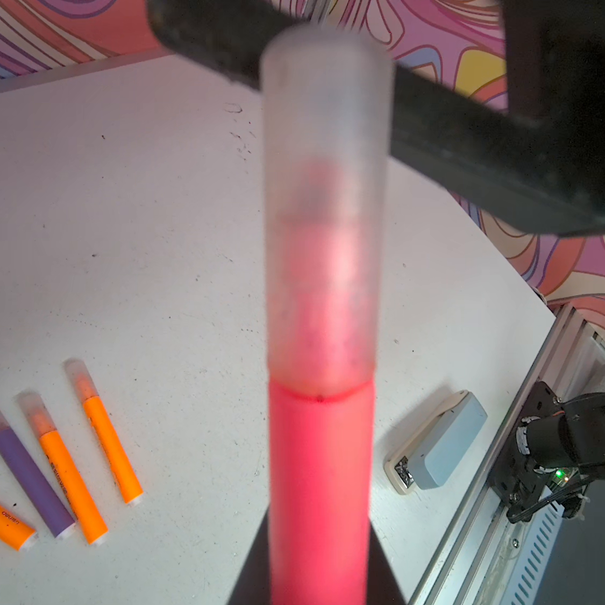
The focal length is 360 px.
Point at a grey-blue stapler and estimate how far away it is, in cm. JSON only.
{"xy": [436, 442], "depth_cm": 39.3}
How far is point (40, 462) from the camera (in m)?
0.310
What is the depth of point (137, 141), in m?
0.461
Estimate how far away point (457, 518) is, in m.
0.439
